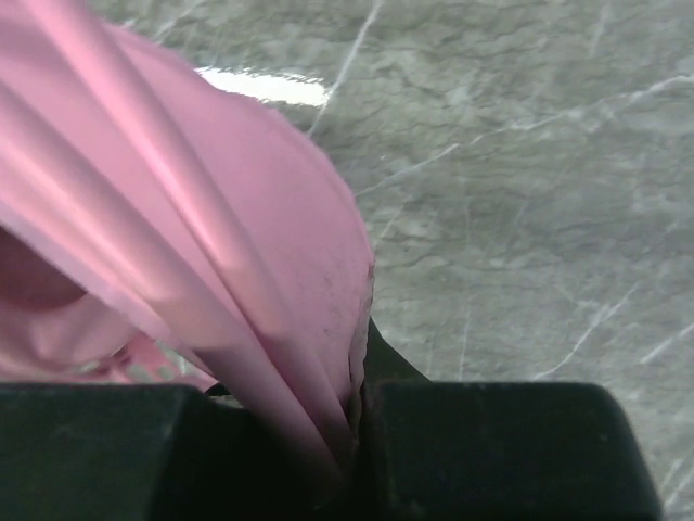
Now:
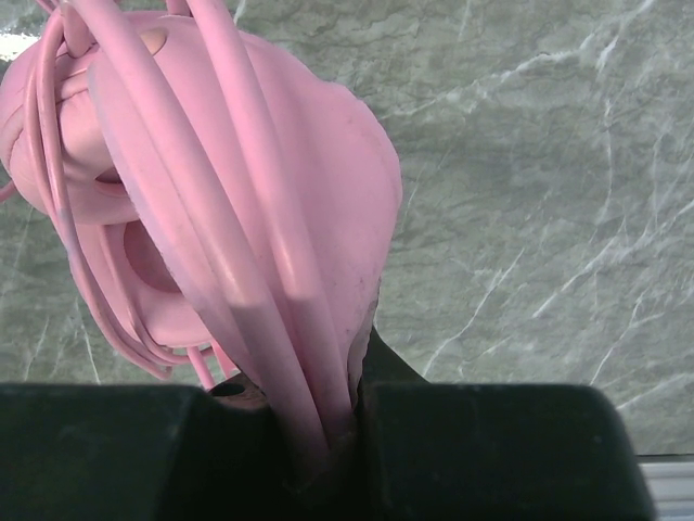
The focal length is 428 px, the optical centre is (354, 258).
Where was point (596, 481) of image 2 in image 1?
on the gripper
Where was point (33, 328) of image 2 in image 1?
hidden
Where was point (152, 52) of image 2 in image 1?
out of view
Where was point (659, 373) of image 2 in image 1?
out of view
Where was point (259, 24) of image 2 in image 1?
[386, 32]
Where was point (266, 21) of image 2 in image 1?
[393, 29]
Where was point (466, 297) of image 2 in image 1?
[566, 330]
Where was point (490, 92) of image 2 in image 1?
[617, 113]
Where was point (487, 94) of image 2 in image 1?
[613, 115]
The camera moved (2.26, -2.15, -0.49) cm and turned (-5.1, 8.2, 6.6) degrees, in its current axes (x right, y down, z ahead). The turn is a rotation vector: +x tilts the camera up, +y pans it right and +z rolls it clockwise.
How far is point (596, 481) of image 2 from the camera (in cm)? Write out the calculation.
In image 1: it moves with the camera, so can't triangulate
Depth by eye ≈ 2.9 cm
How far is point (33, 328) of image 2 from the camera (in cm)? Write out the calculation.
In image 1: hidden, so can't triangulate
Depth by eye ≈ 29.4 cm
